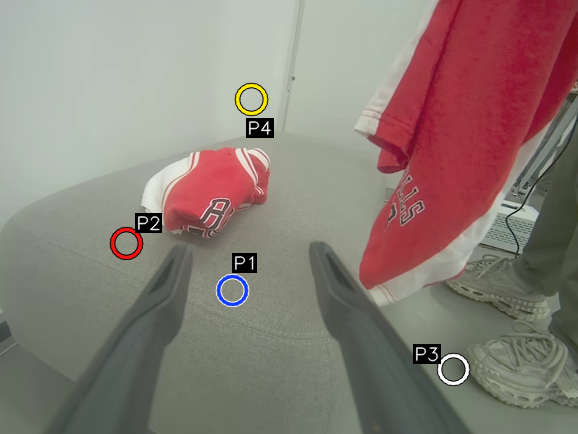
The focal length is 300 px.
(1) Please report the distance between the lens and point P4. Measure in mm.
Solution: 1220
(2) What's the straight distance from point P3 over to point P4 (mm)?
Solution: 1111
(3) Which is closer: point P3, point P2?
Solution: point P2
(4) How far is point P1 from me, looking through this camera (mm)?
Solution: 312
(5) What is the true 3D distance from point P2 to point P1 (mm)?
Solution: 151
